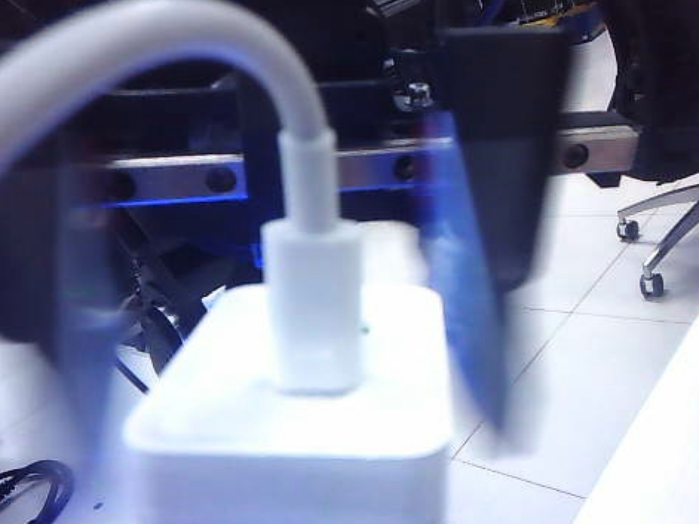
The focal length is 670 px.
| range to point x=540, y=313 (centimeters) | 192 |
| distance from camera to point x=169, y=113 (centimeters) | 15 |
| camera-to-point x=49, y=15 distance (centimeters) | 36 |
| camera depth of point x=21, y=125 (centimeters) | 5 |
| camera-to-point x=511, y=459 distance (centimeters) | 145 |
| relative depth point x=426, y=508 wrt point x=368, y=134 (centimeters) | -9 |
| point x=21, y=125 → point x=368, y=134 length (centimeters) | 12 |
